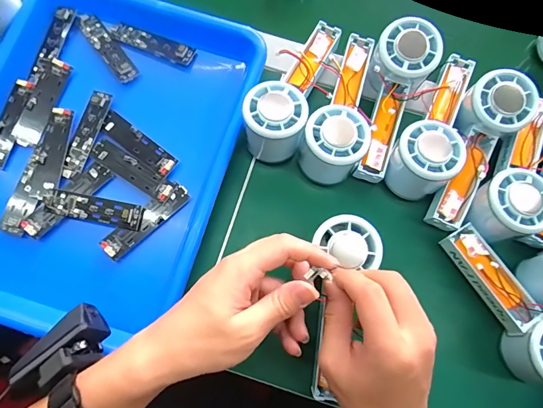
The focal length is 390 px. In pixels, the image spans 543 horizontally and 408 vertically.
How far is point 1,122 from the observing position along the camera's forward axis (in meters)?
0.392

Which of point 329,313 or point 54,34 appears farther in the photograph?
point 54,34

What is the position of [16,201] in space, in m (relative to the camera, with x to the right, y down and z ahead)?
(-0.243, -0.002, 0.375)

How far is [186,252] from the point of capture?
1.149ft

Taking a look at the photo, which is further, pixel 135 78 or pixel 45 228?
pixel 135 78

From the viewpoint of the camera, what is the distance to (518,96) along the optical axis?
1.151ft

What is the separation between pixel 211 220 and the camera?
1.290 ft

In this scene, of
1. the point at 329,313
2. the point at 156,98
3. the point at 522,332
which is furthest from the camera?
the point at 156,98

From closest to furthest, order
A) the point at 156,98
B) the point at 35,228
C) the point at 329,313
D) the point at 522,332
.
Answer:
1. the point at 329,313
2. the point at 522,332
3. the point at 35,228
4. the point at 156,98

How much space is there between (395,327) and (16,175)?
370 mm

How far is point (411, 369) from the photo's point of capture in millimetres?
248

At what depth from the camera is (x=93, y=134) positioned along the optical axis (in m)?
0.393

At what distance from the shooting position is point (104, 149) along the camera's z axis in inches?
15.37

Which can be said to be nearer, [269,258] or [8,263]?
[269,258]

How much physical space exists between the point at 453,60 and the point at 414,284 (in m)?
0.231

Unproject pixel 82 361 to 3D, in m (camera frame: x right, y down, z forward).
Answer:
(-0.139, 0.116, 0.290)

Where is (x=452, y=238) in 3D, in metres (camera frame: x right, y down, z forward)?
(0.164, 0.031, 0.358)

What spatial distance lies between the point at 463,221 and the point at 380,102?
0.135m

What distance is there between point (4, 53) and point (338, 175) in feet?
1.153

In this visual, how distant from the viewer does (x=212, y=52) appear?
417mm

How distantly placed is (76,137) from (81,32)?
11.8 cm

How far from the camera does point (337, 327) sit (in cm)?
28.6

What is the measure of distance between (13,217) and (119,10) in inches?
9.43
